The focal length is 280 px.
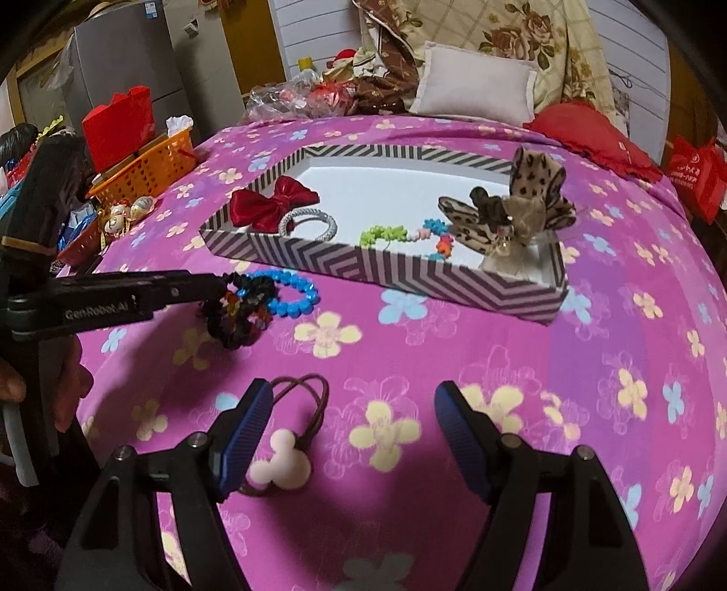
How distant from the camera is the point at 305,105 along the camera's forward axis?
81.0 cm

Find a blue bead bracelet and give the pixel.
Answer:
[296, 296]

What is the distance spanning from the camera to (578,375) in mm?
136

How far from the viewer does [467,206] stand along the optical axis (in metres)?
0.213

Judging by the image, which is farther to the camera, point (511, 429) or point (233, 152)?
point (233, 152)

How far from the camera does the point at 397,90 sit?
0.693 m

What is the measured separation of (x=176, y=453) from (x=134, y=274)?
0.159 m

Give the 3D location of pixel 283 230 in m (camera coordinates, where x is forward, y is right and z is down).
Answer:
(0.259, -0.066, -0.079)

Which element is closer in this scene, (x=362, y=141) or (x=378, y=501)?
(x=378, y=501)

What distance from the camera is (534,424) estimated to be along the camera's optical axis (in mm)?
125

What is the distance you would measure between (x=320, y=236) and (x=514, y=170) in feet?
0.576

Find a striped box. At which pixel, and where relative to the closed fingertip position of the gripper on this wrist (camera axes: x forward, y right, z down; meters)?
[377,268], offset (0.065, 0.018, -0.066)

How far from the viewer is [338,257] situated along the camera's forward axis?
0.199m

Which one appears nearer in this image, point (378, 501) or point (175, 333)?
point (378, 501)

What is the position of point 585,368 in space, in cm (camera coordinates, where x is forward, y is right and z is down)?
(13.7, 16.0, 4.0)

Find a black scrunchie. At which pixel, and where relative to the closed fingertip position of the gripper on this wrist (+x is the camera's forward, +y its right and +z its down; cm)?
(236, 314), offset (6.0, -8.3, -3.4)

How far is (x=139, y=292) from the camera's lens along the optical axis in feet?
0.338

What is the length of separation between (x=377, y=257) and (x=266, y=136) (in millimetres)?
704

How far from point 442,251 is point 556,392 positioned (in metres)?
0.139

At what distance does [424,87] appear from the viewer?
2.258 ft

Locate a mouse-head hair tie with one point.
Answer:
(284, 464)

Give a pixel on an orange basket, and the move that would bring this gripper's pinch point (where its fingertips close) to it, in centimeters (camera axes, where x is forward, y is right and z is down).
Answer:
(146,168), offset (33.1, -48.7, -37.3)
